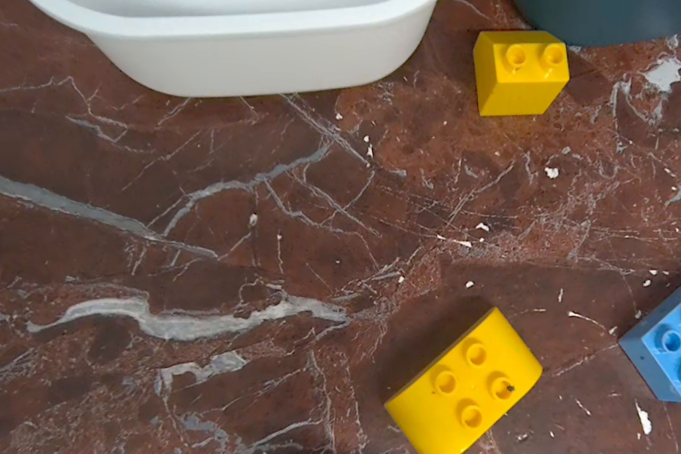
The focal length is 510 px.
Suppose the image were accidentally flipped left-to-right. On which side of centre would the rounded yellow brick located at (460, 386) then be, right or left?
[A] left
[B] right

A

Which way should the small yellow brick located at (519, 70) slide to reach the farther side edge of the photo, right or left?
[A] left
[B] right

A

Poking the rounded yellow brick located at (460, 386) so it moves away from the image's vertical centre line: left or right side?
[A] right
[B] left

B

